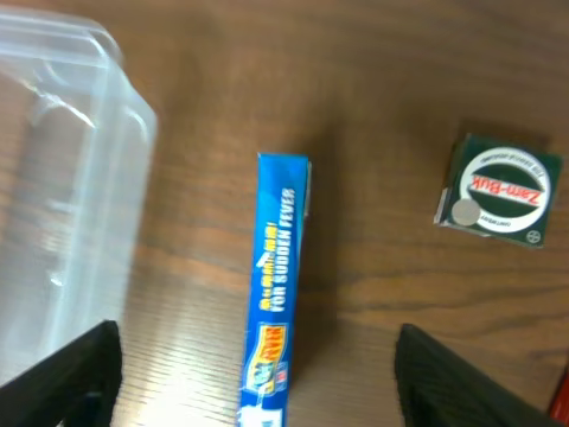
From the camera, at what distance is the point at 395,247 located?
286 millimetres

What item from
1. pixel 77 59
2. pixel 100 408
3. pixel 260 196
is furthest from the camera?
pixel 77 59

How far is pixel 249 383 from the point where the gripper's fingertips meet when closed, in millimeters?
98

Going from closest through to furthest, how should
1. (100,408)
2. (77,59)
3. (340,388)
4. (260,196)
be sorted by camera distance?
(100,408) → (260,196) → (77,59) → (340,388)

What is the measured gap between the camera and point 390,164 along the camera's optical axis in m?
0.290

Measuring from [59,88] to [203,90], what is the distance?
0.119 metres

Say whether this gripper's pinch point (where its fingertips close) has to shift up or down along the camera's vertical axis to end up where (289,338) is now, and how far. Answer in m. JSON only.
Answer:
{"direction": "down", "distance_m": 0.026}

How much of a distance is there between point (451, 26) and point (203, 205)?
23.1cm

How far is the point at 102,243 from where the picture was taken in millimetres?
291

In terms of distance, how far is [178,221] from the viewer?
29.1cm

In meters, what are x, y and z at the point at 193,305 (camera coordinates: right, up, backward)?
(-0.069, -0.070, -0.287)

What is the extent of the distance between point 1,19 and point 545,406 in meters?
0.422

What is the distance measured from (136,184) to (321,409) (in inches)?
8.58

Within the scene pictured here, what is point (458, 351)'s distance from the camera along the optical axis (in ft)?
0.920

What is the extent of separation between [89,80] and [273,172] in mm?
197

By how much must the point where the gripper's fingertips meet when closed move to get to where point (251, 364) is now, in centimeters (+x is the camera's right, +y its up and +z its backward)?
(-0.9, -3.7, -8.7)

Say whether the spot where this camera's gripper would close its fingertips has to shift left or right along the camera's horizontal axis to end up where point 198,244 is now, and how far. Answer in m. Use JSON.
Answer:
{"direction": "left", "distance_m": 0.059}

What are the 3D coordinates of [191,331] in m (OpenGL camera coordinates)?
(-0.070, -0.089, -0.286)

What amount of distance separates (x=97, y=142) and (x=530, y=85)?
330mm

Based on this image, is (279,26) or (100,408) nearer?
(100,408)

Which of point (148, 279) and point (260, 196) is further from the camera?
point (148, 279)

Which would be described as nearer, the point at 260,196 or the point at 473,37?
the point at 260,196

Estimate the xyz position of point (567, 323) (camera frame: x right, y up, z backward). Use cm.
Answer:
(19.6, -7.6, -28.0)

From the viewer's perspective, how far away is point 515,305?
0.924ft

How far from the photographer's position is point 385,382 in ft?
0.920

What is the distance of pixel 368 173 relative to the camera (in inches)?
11.43

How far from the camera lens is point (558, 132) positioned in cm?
28.9
